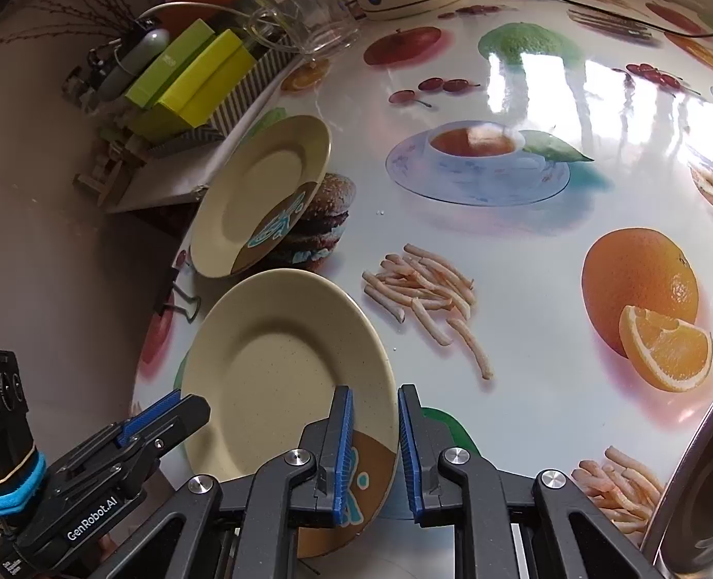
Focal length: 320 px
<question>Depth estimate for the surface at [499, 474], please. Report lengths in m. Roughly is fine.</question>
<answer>About 0.07 meters.</answer>
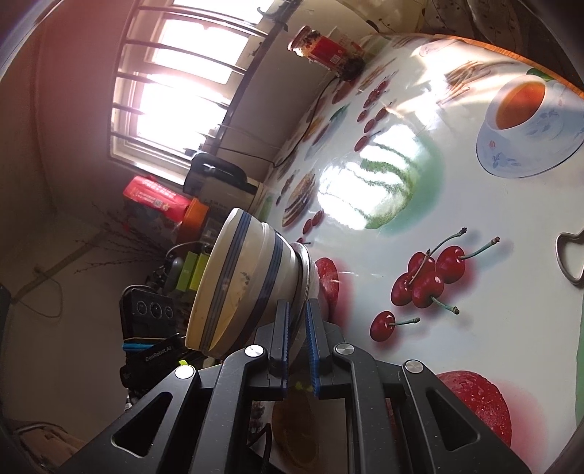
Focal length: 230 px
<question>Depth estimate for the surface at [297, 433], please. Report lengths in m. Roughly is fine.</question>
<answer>About 0.13 meters.</answer>
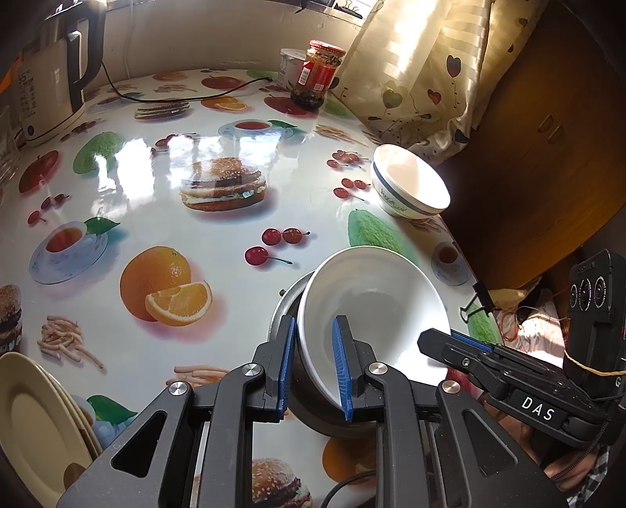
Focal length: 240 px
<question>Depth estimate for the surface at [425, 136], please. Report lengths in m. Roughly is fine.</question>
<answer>About 0.55 meters.</answer>
